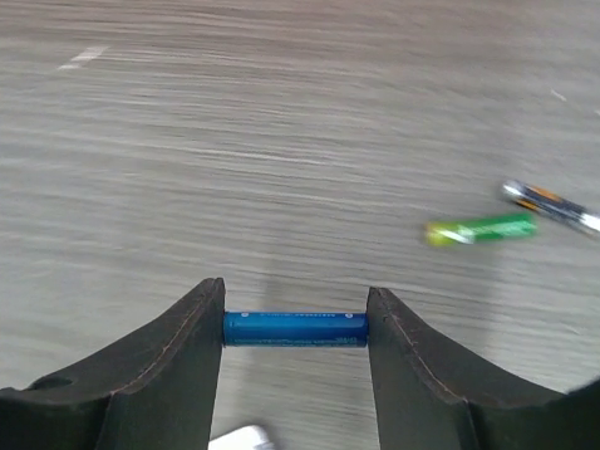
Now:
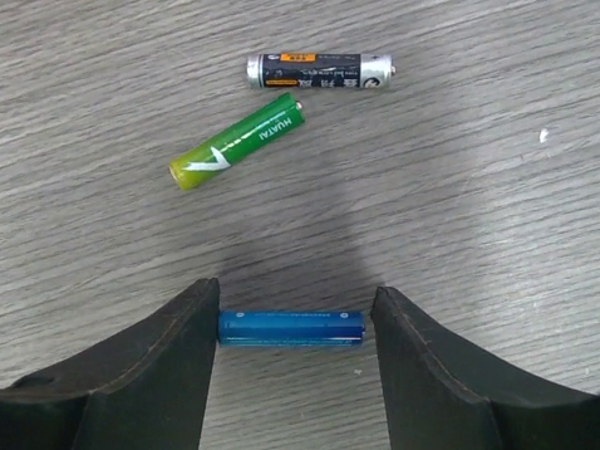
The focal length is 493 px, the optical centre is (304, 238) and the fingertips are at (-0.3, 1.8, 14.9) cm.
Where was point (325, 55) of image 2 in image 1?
[562, 199]
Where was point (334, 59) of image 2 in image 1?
[569, 205]
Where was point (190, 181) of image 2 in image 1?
[437, 241]
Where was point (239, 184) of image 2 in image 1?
[463, 257]
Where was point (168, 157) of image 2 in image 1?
[423, 219]
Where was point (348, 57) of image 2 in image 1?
[579, 207]
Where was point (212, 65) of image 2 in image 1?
[478, 174]
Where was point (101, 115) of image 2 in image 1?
[387, 173]
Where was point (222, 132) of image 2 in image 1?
[470, 219]
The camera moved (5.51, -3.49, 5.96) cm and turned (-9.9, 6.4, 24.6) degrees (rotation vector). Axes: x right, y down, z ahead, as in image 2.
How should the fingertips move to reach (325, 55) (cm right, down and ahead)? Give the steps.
Match in image 1: (562, 199)
Lens distortion: small
Corrected for the turn = (562, 199) rotated by (9.9, -6.4, -24.6) degrees = (450, 24)
Shift in x = 450 − 325 = 125 px
Pixels from centre = 450 − 304 = 146 px
Depth = (focal length × move right − pixels from centre × move ahead) / shift = (493 × 5.51 − 146 × 5.96) / 125 = (2716.43 − 870.16) / 125 = 1846.27 / 125 = 14.8 cm
Right of the camera = (x − centre x) × depth / focal length = (325 − 304) × 14.8 / 493 = 0.6 cm
Down from the camera = (y − centre y) × depth / focal length = (55 − 238) × 14.8 / 493 = -5.5 cm
From the fingertips = (right, down, depth) − fingertips = (0.6, -5.5, 14.8) − (-0.3, 1.8, 14.9) = (0.9, -7.3, -0.1) cm
If I closed now, would that point be between the fingertips? no
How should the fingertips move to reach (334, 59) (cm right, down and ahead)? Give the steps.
Match in image 1: (569, 205)
Lens distortion: small
Corrected for the turn = (569, 205) rotated by (9.9, -6.4, -24.6) degrees = (458, 27)
Shift in x = 458 − 334 = 124 px
Pixels from centre = 458 − 304 = 154 px
Depth = (focal length × move right − pixels from centre × move ahead) / shift = (493 × 5.51 − 154 × 5.96) / 124 = (2716.43 − 917.84) / 124 = 1798.59 / 124 = 14.5 cm
Right of the camera = (x − centre x) × depth / focal length = (334 − 304) × 14.5 / 493 = 0.9 cm
Down from the camera = (y − centre y) × depth / focal length = (59 − 238) × 14.5 / 493 = -5.3 cm
From the fingertips = (right, down, depth) − fingertips = (0.9, -5.3, 14.5) − (-0.3, 1.8, 14.9) = (1.2, -7.1, -0.4) cm
If I closed now, would that point be between the fingertips? no
